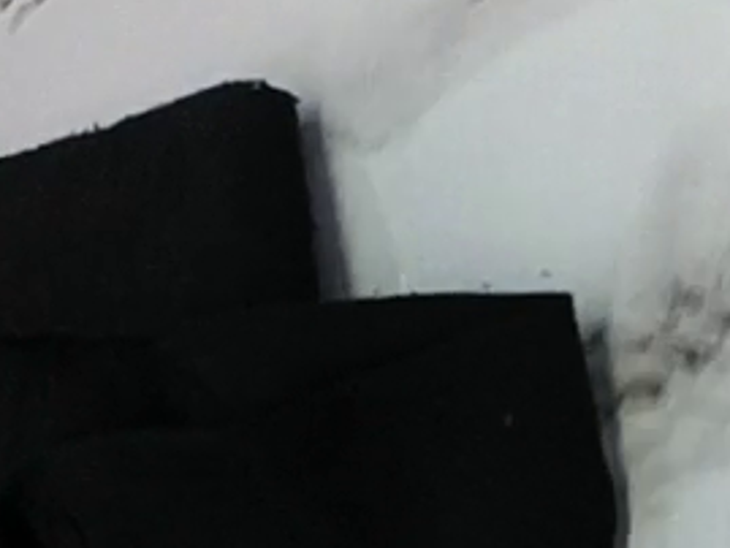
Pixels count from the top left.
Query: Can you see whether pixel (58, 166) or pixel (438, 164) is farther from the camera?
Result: pixel (58, 166)
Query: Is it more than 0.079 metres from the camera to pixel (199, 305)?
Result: yep
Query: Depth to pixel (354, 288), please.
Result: roughly 0.126 metres
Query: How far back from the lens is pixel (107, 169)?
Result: roughly 0.149 metres
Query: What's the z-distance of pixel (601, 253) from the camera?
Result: roughly 0.106 metres
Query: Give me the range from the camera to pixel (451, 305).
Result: roughly 0.106 metres
